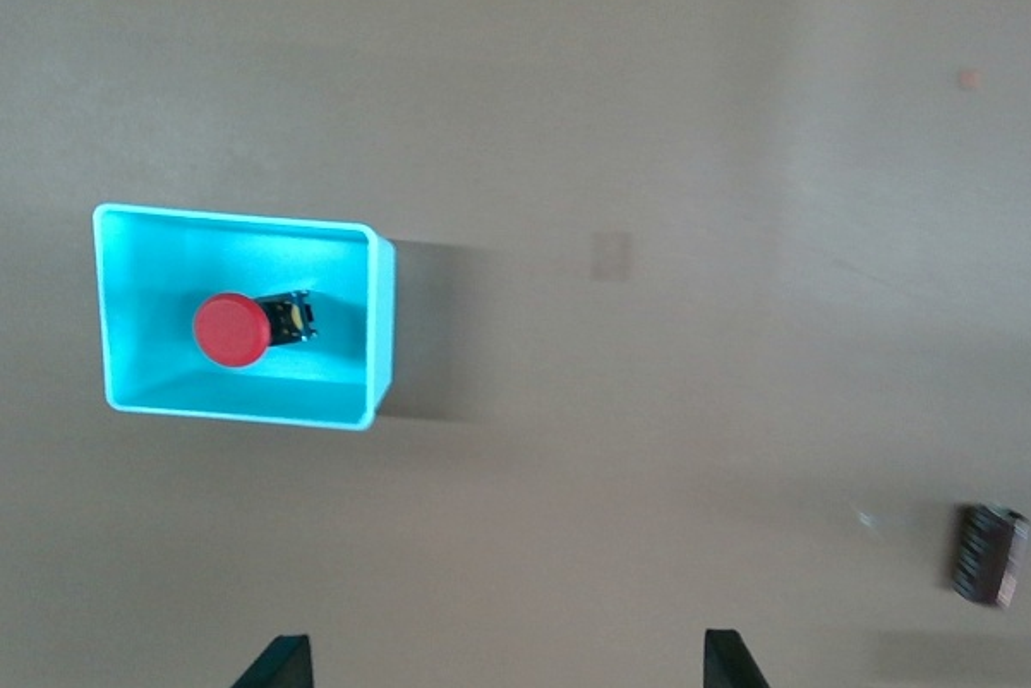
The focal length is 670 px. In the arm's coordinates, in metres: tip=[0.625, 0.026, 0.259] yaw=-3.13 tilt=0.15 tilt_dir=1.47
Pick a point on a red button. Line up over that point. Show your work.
Red button: at (230, 328)
Spot straight below the gripper: (544, 397)
Error right in the picture ≈ -0.157 m
Error up in the picture ≈ 0.057 m
Picture right, in the arm's axes = (cos(yaw), sin(yaw)) = (cos(-3.13), sin(-3.13)) = (-1.000, -0.012)
Picture up, in the arm's axes = (-sin(yaw), cos(yaw)) = (0.012, -1.000)
Move = error right × picture right + error up × picture up = -0.157 × (-1.000, -0.012) + 0.057 × (0.012, -1.000) = (0.158, -0.055) m
New position = tip + move = (0.625, 0.026) + (0.158, -0.055) = (0.783, -0.029) m
Length of the move = √(0.158² + (-0.055)²) = 0.167 m
Already lined up (within 0.02 m)? 0.167 ≥ 0.02, so no
